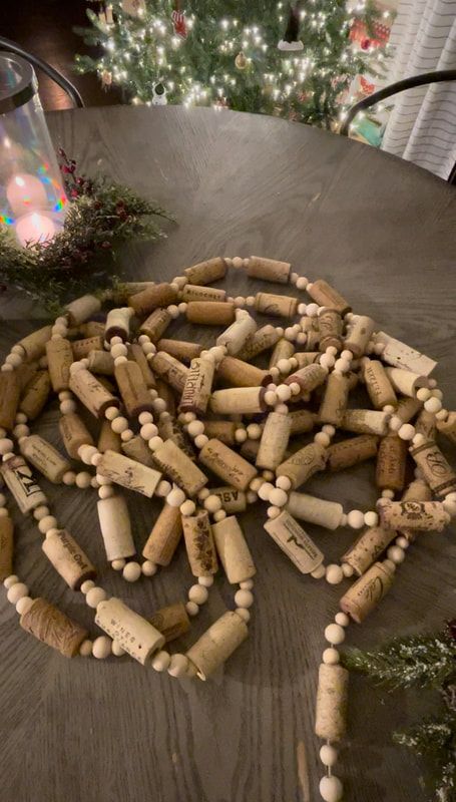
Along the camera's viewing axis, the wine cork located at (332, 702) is 40.8 cm out.
